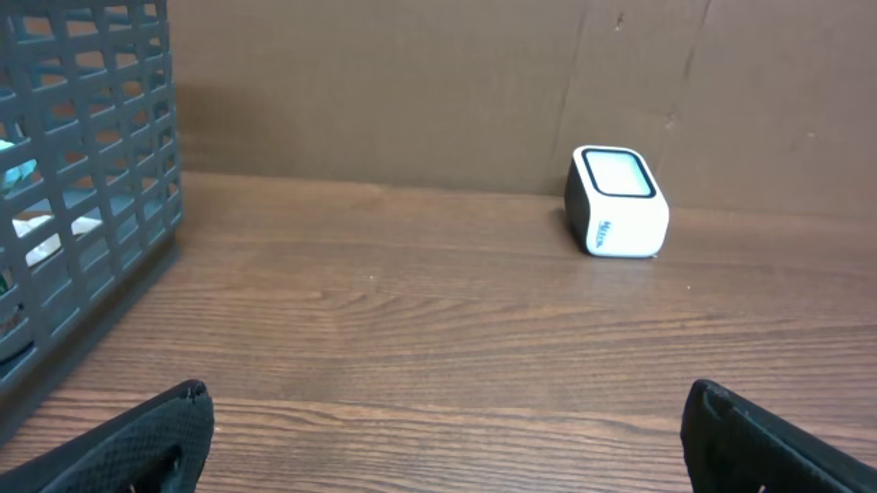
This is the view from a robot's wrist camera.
- Which way, up or down in its own camera frame, should the end effector shift to point directly at the basket located at x=87, y=88?
a) up
b) down
- a
- Is the separation between the white barcode scanner located at x=617, y=204 and the tool tip below 0.83 m?
a) No
b) Yes
- b
- what's the side-to-side gap from the fingers to the basket located at x=87, y=88
a) left 0.209 m
b) right 0.209 m
- a
- Approach-axis distance from fingertips to the basket located at x=87, y=88, please.
a) 0.206 m
b) 0.103 m
- a
